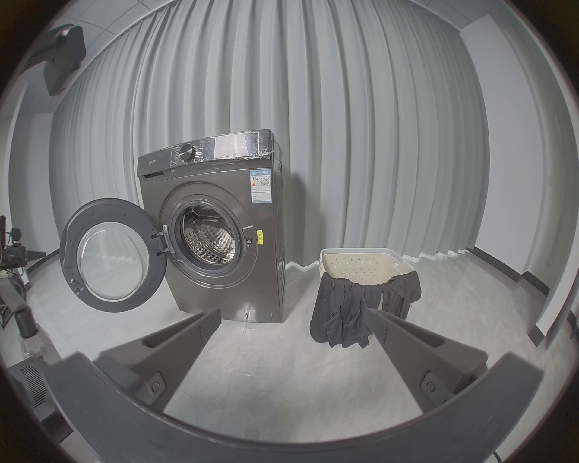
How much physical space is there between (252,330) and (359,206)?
1.01 meters

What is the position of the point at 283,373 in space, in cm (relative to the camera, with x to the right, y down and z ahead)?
(-2.3, 54.9, 47.2)

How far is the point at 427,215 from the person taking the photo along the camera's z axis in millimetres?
1045

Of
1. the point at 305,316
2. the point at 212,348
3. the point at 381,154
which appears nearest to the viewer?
the point at 212,348

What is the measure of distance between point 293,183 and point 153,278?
94.9 cm

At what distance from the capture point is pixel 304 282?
103.5 cm

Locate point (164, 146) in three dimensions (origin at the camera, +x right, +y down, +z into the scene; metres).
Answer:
(-0.977, -0.660, 0.924)

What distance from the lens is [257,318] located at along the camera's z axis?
68.8 cm

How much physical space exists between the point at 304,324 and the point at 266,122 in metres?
1.19

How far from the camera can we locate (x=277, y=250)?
0.57 metres

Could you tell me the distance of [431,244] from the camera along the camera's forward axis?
1161mm

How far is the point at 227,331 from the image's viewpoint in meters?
0.66

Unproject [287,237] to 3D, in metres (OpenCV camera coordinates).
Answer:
(-0.019, 0.044, 1.133)

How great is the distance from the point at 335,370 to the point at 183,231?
2.826ft

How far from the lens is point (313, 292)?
3.068 ft

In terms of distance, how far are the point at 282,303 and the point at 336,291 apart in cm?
32.8

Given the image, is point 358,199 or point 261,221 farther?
point 358,199

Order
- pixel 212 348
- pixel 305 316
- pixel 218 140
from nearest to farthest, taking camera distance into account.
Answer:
pixel 218 140 < pixel 212 348 < pixel 305 316

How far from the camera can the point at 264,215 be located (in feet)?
1.70

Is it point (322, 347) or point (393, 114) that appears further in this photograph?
point (393, 114)

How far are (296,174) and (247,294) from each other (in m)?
0.78

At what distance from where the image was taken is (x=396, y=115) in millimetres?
814

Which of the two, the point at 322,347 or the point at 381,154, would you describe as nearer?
the point at 322,347
